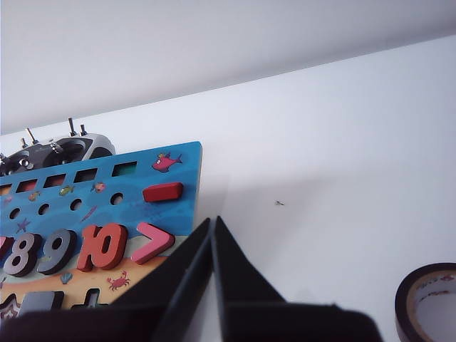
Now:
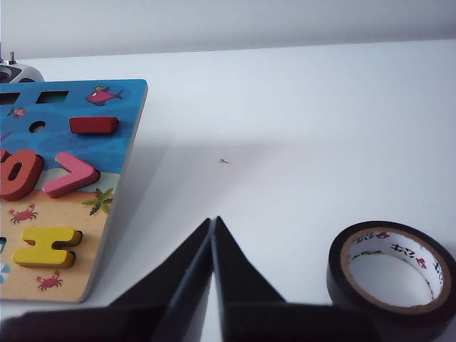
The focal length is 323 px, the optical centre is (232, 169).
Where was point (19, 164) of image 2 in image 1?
[109, 237]
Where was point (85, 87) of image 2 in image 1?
[149, 155]
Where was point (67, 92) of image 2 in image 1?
[135, 162]
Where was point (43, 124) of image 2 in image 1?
[120, 195]
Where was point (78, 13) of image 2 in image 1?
[127, 69]
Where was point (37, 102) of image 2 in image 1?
[112, 175]
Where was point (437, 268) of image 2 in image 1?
out of view
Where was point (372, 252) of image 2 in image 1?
[439, 292]
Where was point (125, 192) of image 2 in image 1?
hidden
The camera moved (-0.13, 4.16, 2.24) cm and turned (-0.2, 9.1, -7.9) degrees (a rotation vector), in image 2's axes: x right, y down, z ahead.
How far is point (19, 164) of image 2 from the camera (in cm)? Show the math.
Match in image 1: (109, 237)
Lens distortion: small
Corrected for the turn = (109, 237) rotated by (0.2, -9.1, 7.9) degrees = (37, 219)
Parallax in y = 219 - 164 = 55 px
Pixels from centre = 219 - 169 = 50 px
Depth = (focal length × move down - pixels from centre × move ahead) / parallax = (323 × 4.16 - 50 × 2.24) / 55 = (1343.68 - 112) / 55 = 1231.68 / 55 = 22.4 cm
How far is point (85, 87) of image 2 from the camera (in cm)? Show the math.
Match in image 1: (149, 155)
Lens distortion: small
Corrected for the turn = (149, 155) rotated by (0.2, -9.1, 7.9) degrees = (95, 137)
Parallax in y = 137 - 87 = 50 px
Pixels from centre = 137 - 169 = -32 px
Depth = (focal length × move down - pixels from centre × move ahead) / parallax = (323 × 4.16 - (-32) × 2.24) / 50 = (1343.68 - (-71.68)) / 50 = 1415.36 / 50 = 28.3 cm
